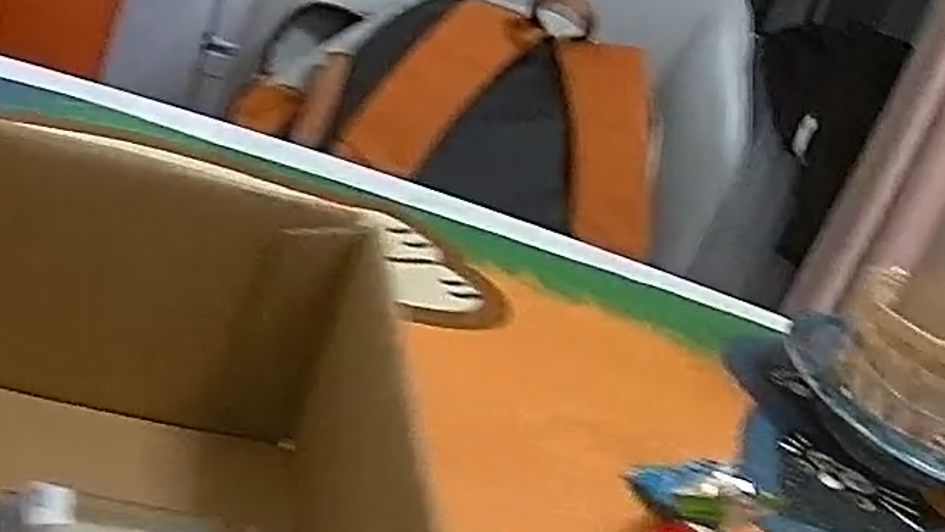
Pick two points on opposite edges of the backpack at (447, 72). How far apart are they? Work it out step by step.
Real size ≈ 33.7 cm
Edges: (288, 18), (648, 140)
Size in the image = √((648 − 288)² + (140 − 18)²) = 380 px
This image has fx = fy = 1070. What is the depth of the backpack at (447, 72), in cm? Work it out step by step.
Depth = focal length × real size / size in the image = 1070 × 33.7 / 380 = 94.9 cm
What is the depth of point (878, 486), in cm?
51.8
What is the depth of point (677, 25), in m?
0.951
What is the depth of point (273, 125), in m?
0.877
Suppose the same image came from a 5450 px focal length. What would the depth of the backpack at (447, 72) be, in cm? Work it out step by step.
Depth = focal length × real size / size in the image = 5450 × 33.7 / 380 = 483.3 cm
